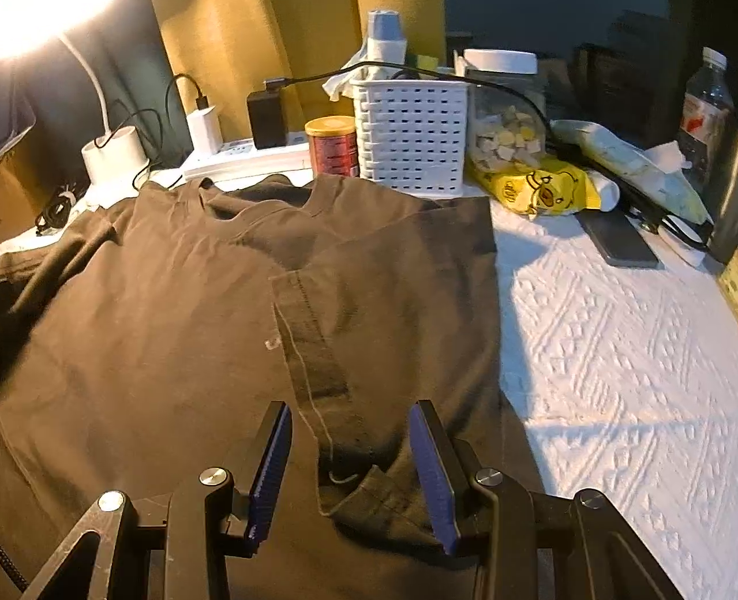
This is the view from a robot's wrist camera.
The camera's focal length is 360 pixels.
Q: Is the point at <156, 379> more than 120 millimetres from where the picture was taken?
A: Yes
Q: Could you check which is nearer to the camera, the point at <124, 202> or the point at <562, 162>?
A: The point at <562, 162>
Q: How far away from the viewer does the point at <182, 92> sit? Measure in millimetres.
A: Around 349 millimetres
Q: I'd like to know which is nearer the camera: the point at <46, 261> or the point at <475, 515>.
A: The point at <475, 515>
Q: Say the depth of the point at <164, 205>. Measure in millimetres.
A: Around 328 millimetres
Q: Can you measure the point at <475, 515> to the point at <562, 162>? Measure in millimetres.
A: Around 329 millimetres
